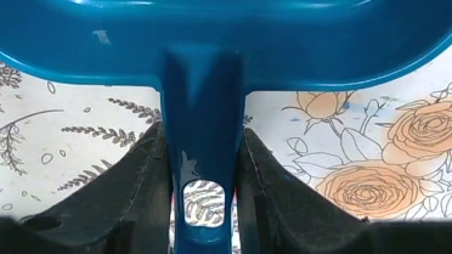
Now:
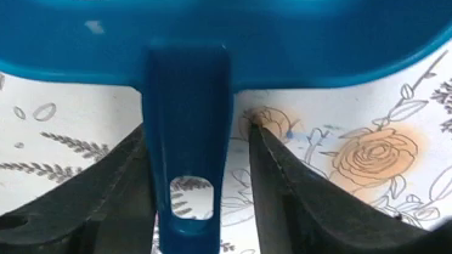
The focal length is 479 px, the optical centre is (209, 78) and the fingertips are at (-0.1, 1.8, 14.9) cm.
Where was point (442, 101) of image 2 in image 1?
out of view
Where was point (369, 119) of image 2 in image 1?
[428, 91]
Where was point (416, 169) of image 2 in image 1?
out of view
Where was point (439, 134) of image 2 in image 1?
out of view
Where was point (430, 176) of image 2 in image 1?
out of view
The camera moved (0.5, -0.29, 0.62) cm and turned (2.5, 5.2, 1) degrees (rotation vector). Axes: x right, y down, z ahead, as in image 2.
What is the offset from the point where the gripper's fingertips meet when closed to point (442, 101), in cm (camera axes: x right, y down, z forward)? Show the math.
In image 1: out of view, so can't triangulate
Estimated depth ≈ 13.9 cm
Right of the camera = (x − centre x) × depth / focal length = (442 − 209) × 13.9 / 479 = 6.8 cm
Down from the camera = (y − centre y) × depth / focal length = (101 − 78) × 13.9 / 479 = 0.7 cm
From the fingertips = (right, down, depth) − fingertips = (6.8, 0.7, 13.9) − (-0.1, 1.8, 14.9) = (6.9, -1.1, -1.0) cm
Would closing now pinch that exact spot? no
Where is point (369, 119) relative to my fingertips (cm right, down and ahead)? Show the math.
In image 1: (428, 91)
Lens distortion: small
Corrected for the turn = (428, 91) rotated by (-2.5, -5.2, -1) degrees = (378, 108)
Disparity in y = 108 − 119 = -11 px
Pixels from centre = 108 − 78 = 30 px
Depth = (focal length × move down − pixels from centre × move ahead) / disparity = (479 × (-0.29) − 30 × 0.62) / (-11) = (-138.91 − 18.6) / (-11) = -157.51 / (-11) = 14.3 cm
Right of the camera = (x − centre x) × depth / focal length = (369 − 209) × 14.3 / 479 = 4.8 cm
Down from the camera = (y − centre y) × depth / focal length = (119 − 78) × 14.3 / 479 = 1.2 cm
From the fingertips = (right, down, depth) − fingertips = (4.8, 1.2, 14.3) − (-0.1, 1.8, 14.9) = (4.9, -0.6, -0.6) cm
Would closing now pinch that exact spot? maybe
